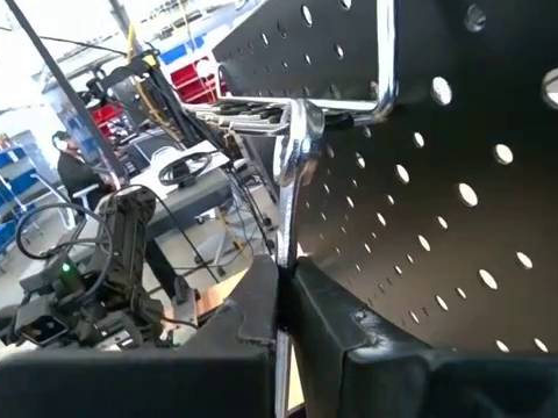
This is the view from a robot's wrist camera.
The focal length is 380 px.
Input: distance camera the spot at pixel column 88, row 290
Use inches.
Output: It's roughly 19.7 inches from the lens.
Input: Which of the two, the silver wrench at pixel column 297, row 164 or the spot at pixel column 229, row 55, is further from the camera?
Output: the spot at pixel column 229, row 55
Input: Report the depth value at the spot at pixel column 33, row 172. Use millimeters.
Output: It's roughly 4551 millimeters from the lens.
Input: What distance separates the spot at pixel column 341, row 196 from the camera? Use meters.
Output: It's 0.209 meters away.
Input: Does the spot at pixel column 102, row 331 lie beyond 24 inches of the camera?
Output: no
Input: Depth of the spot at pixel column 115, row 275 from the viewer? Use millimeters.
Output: 567 millimeters or so.
